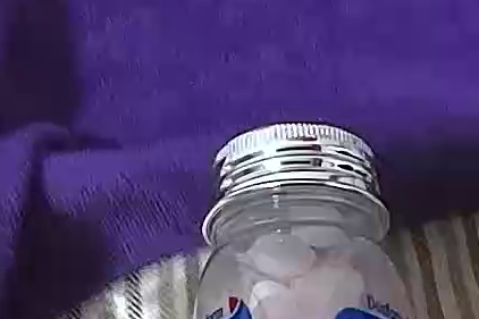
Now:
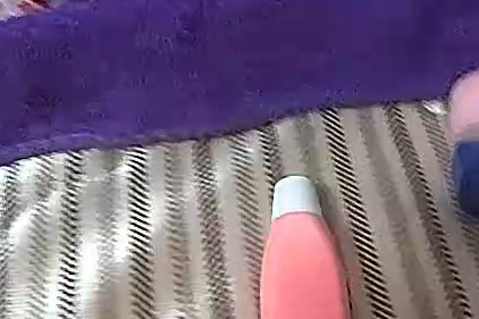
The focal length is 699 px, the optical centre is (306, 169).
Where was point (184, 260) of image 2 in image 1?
out of view
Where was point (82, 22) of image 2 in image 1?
hidden
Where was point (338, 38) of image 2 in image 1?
out of view
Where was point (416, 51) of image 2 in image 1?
out of view
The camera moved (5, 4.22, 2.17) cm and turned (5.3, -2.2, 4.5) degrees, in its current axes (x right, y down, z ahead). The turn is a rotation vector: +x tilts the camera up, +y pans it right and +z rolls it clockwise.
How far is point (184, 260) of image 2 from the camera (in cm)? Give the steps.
Same point in image 1: out of view, so can't triangulate
Depth by eye ≈ 14.4 cm
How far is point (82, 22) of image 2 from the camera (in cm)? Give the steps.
Same point in image 1: hidden, so can't triangulate
Depth by eye ≈ 13.7 cm
